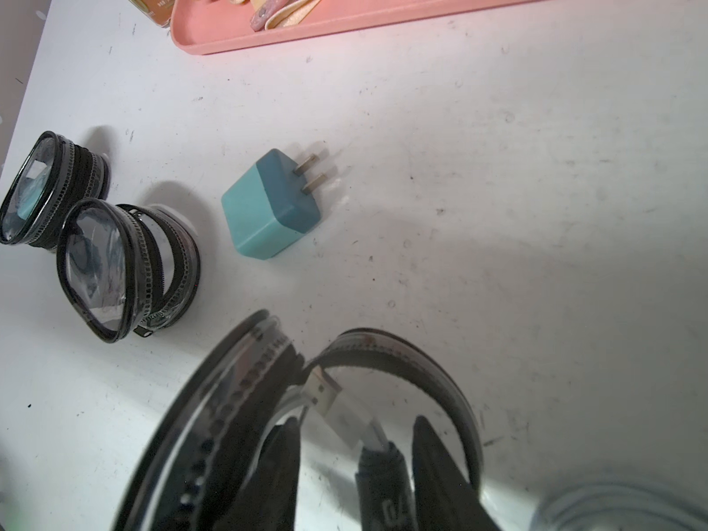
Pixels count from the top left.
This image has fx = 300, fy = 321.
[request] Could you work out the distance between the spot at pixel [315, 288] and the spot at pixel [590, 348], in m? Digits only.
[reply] 0.125
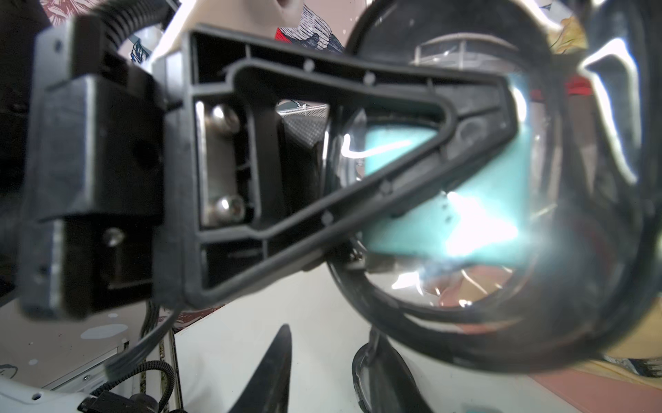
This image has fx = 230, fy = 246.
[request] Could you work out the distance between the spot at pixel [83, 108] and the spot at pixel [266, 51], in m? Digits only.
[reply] 0.040
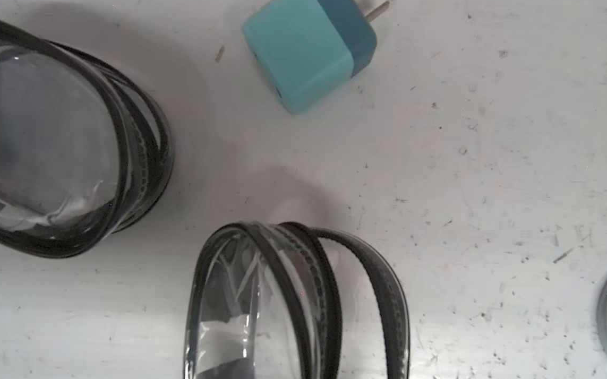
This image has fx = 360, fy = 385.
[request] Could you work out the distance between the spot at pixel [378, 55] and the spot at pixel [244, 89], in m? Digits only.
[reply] 0.067
